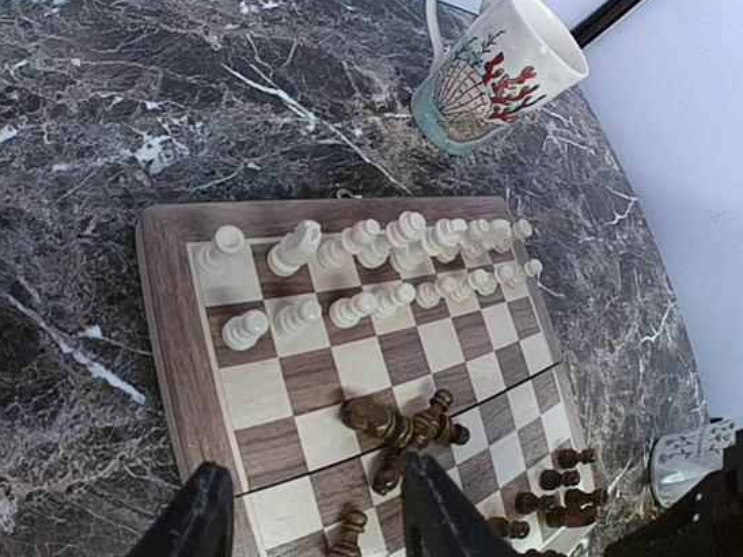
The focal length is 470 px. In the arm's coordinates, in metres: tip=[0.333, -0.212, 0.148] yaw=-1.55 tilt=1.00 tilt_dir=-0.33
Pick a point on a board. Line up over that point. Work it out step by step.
Board: at (254, 410)
Going straight down, the gripper lands at: (181, 468)
Error right in the picture ≈ 0.028 m
Error up in the picture ≈ 0.028 m
Picture right, in the arm's axes = (cos(yaw), sin(yaw)) = (cos(-1.55), sin(-1.55)) = (0.021, -1.000)
Picture up, in the arm's axes = (-sin(yaw), cos(yaw)) = (1.000, 0.021)
Move = error right * picture right + error up * picture up = 0.028 * (0.021, -1.000) + 0.028 * (1.000, 0.021) = (0.029, -0.027) m
Target = tip + move = (0.333, -0.212) + (0.029, -0.027) = (0.362, -0.239) m
Length of the move = sqrt(0.029^2 + (-0.027)^2) = 0.040 m
Already lined up (within 0.02 m)? 0.040 >= 0.02, so no
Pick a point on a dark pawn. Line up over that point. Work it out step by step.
Dark pawn: at (553, 478)
Going straight down, the gripper lands at: (181, 468)
Error right in the picture ≈ 0.239 m
Error up in the picture ≈ -0.023 m
Picture right, in the arm's axes = (cos(yaw), sin(yaw)) = (cos(-1.55), sin(-1.55)) = (0.021, -1.000)
Picture up, in the arm's axes = (-sin(yaw), cos(yaw)) = (1.000, 0.021)
Move = error right * picture right + error up * picture up = 0.239 * (0.021, -1.000) + (-0.023) * (1.000, 0.021) = (-0.018, -0.239) m
Target = tip + move = (0.333, -0.212) + (-0.018, -0.239) = (0.315, -0.451) m
Length of the move = sqrt((-0.018)^2 + (-0.239)^2) = 0.240 m
Already lined up (within 0.02 m)? 0.240 >= 0.02, so no
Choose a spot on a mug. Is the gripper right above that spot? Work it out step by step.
Mug: at (516, 57)
Going straight down, the gripper lands at: (181, 468)
Error right in the picture ≈ 0.175 m
Error up in the picture ≈ 0.251 m
Picture right, in the arm's axes = (cos(yaw), sin(yaw)) = (cos(-1.55), sin(-1.55)) = (0.021, -1.000)
Picture up, in the arm's axes = (-sin(yaw), cos(yaw)) = (1.000, 0.021)
Move = error right * picture right + error up * picture up = 0.175 * (0.021, -1.000) + 0.251 * (1.000, 0.021) = (0.255, -0.170) m
Target = tip + move = (0.333, -0.212) + (0.255, -0.170) = (0.588, -0.382) m
Length of the move = sqrt(0.255^2 + (-0.170)^2) = 0.306 m
Lined up (within 0.02 m)? 0.306 >= 0.02, so no
